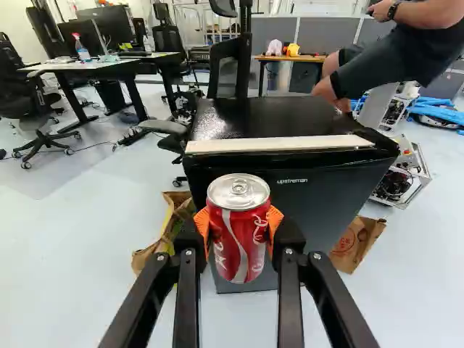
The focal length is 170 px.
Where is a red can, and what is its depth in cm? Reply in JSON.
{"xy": [237, 201], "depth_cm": 14.2}
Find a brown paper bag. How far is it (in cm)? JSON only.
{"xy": [363, 231], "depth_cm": 85.6}
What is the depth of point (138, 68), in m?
1.734
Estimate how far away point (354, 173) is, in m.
0.397
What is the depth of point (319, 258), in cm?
12.0
